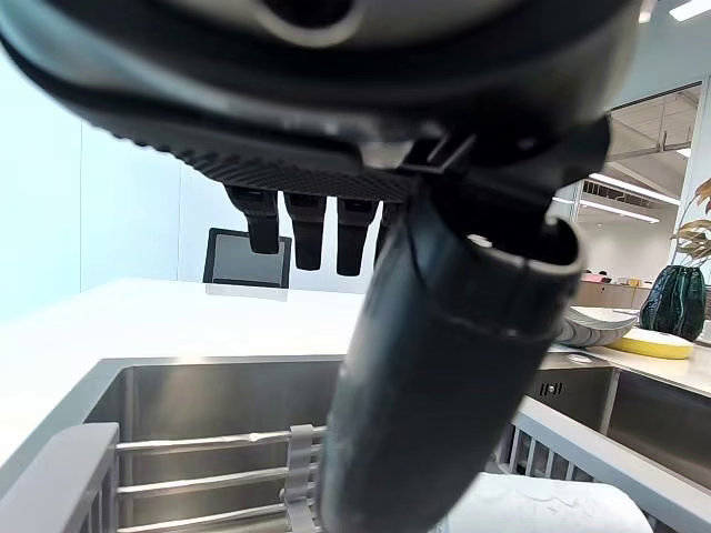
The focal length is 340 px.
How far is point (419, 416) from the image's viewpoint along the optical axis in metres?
0.06

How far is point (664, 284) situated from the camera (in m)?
0.87

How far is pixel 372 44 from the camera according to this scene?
0.133 ft

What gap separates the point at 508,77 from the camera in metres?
0.04

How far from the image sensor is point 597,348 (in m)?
0.66

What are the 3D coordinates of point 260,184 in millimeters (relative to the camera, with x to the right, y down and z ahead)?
(-27, -23, 85)

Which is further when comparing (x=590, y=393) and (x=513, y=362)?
(x=590, y=393)

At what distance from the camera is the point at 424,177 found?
6.0 cm

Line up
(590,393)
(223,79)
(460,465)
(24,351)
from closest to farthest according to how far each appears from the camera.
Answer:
(223,79) → (460,465) → (24,351) → (590,393)

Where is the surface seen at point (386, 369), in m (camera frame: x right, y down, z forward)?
(0.003, 0.016, 0.059)

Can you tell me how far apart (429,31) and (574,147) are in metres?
0.03

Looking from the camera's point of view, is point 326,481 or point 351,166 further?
point 326,481

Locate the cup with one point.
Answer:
[556,508]

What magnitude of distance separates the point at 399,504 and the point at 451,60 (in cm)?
7.9

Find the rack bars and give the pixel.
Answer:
(211,484)

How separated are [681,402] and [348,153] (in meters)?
0.64

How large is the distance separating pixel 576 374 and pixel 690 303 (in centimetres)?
56.8

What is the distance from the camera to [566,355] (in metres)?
0.57

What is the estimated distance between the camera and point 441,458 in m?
0.06
